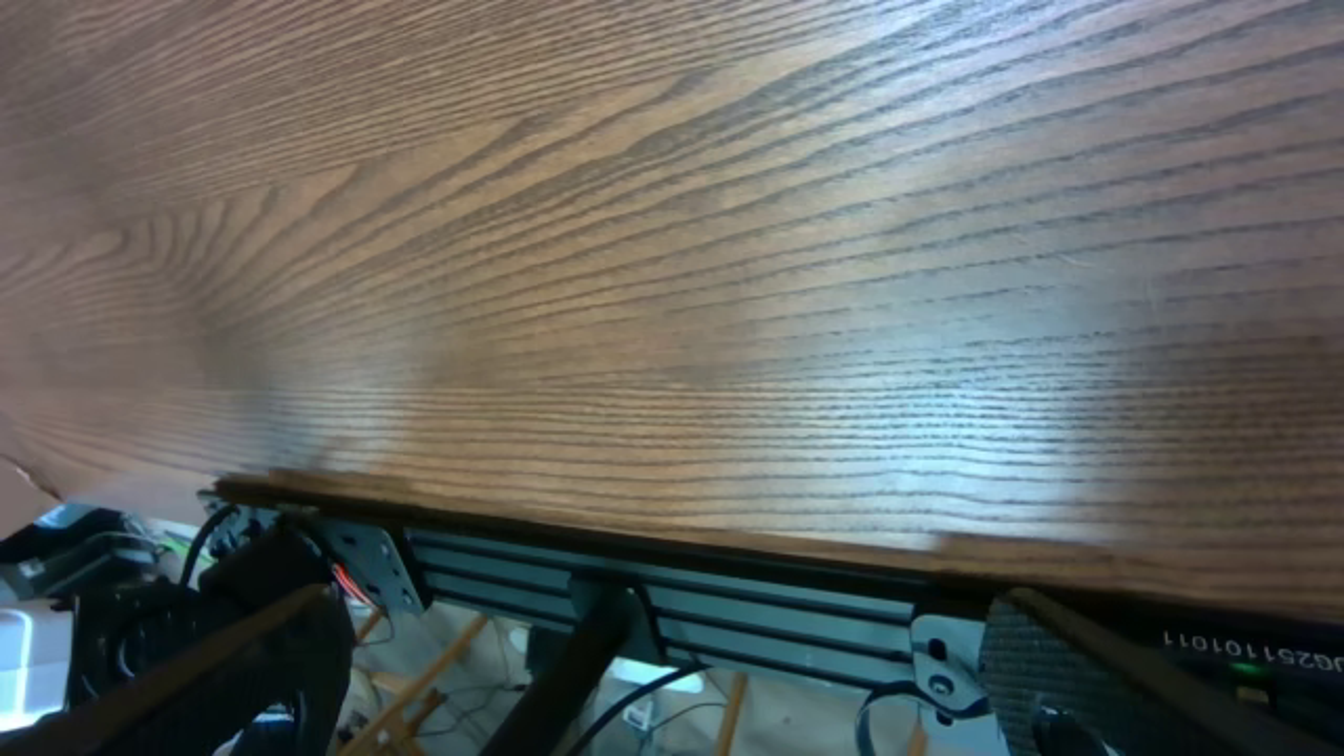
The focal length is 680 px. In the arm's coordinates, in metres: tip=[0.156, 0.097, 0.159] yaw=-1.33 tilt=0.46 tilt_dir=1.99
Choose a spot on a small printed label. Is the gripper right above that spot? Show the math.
Small printed label: pixel (1233, 649)
Going straight down, the gripper lands at: (890, 257)
Gap right in the image ≈ 0.121 m
Gap up in the image ≈ -0.091 m
Image right, in the arm's axes = (cos(yaw), sin(yaw)) = (cos(-1.33), sin(-1.33)) = (0.238, -0.971)
Image up, in the arm's axes = (-sin(yaw), cos(yaw)) = (0.971, 0.238)
Move = gap right * image right + gap up * image up = 0.121 * (0.238, -0.971) + (-0.091) * (0.971, 0.238) = (-0.060, -0.139) m
Target = tip + move = (0.156, 0.097) + (-0.060, -0.139) = (0.096, -0.042) m
Distance to move = sqrt((-0.060)^2 + (-0.139)^2) = 0.151 m
Lined up (within 0.02 m)? 0.151 >= 0.02, so no
